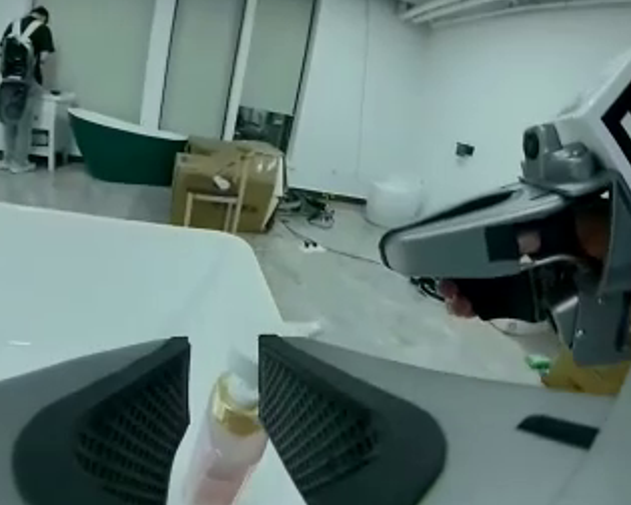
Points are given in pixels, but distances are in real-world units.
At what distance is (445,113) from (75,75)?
433.5cm

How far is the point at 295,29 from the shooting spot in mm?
2933

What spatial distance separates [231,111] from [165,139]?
100.1cm

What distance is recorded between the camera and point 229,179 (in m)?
1.893

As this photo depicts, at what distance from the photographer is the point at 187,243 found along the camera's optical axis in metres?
0.835

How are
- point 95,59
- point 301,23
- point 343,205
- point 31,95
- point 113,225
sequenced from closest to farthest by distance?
point 113,225 < point 31,95 < point 95,59 < point 301,23 < point 343,205

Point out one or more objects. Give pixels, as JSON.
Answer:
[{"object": "bottle", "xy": [227, 433]}]

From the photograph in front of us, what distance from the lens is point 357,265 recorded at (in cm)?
249.8

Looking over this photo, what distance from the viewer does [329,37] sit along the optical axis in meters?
3.036

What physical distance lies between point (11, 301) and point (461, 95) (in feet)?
13.246

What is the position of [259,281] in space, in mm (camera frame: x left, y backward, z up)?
(132, -737, -73)

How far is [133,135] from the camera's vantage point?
2264mm

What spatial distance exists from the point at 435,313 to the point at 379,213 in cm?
160.7

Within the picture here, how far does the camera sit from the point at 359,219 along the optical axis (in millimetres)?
3593

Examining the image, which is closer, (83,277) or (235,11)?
(83,277)

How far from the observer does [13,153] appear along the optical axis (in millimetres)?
1826

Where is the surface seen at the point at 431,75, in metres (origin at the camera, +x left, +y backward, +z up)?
(-1.563, -3.430, 2.088)
